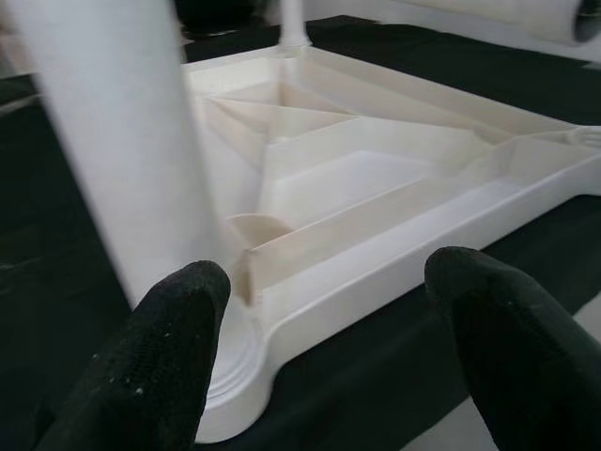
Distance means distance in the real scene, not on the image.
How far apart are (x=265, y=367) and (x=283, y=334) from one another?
0.66 inches

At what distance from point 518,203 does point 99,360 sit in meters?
0.231

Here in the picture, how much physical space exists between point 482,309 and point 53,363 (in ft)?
0.703

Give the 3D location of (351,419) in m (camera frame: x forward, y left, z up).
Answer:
(0.182, -0.023, -0.091)

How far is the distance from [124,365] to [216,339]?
0.030 m

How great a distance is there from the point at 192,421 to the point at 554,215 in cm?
25.7

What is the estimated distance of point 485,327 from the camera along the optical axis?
0.075m

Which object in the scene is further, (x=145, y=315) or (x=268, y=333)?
(x=268, y=333)

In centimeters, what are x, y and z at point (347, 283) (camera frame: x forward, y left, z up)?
(18.3, -2.2, -2.7)

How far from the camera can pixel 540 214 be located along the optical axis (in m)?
0.243

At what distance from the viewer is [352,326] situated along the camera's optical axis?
0.666 ft

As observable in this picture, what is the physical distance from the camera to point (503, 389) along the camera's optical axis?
0.070m

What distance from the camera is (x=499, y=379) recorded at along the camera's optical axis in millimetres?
71

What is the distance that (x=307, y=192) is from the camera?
0.947ft

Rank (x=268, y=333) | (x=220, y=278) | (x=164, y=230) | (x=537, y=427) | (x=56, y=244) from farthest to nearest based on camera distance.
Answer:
1. (x=56, y=244)
2. (x=268, y=333)
3. (x=164, y=230)
4. (x=220, y=278)
5. (x=537, y=427)

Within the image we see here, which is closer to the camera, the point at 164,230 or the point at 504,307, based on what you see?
the point at 504,307

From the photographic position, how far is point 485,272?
7.8 centimetres

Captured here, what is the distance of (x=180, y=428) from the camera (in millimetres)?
67

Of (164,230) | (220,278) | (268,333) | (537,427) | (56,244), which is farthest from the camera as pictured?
(56,244)

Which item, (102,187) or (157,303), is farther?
(102,187)

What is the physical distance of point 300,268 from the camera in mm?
216

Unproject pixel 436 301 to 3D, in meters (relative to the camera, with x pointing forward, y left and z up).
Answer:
(0.097, -0.034, -0.019)

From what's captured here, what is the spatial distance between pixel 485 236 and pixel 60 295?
0.855 ft
